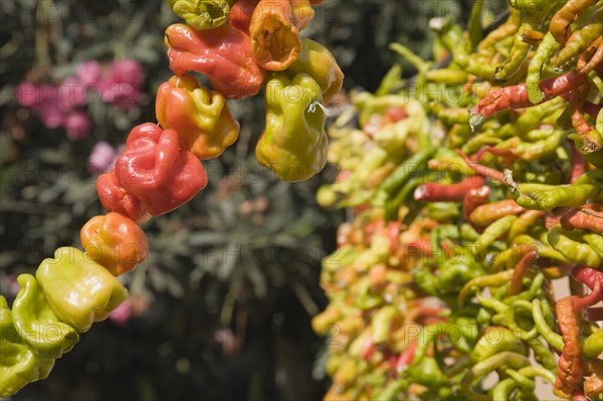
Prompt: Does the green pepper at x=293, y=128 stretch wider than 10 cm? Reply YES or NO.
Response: NO

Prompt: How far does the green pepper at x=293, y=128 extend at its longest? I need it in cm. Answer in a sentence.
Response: My estimate is 8.8 cm.

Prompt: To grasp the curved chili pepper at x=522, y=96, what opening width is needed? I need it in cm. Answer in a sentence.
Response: I'd estimate 1.9 cm.

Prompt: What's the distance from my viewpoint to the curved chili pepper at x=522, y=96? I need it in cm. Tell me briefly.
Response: About 97.8 cm from the camera.

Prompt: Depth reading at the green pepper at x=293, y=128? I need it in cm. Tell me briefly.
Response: 99.4 cm, roughly.

